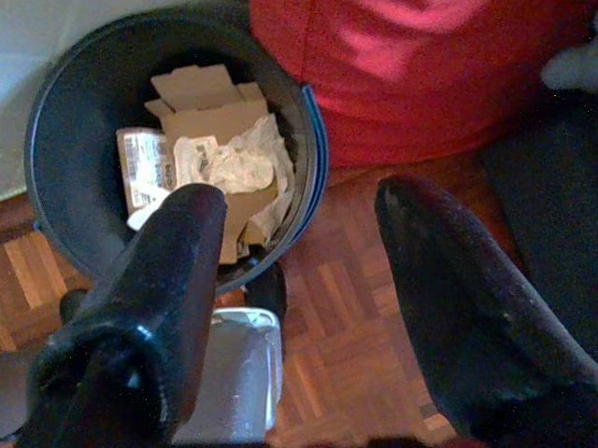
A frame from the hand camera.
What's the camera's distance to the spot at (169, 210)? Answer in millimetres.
76 mm, roughly.
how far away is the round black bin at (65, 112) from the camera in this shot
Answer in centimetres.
The depth is 40.5 cm.
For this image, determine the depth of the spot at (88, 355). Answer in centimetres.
Around 5.9 cm.
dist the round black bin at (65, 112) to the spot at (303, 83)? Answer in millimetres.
260 mm or so.
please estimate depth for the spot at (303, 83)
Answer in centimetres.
The camera is 36.5 cm from the spot at (303, 83).
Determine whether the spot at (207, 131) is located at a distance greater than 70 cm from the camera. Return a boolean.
false
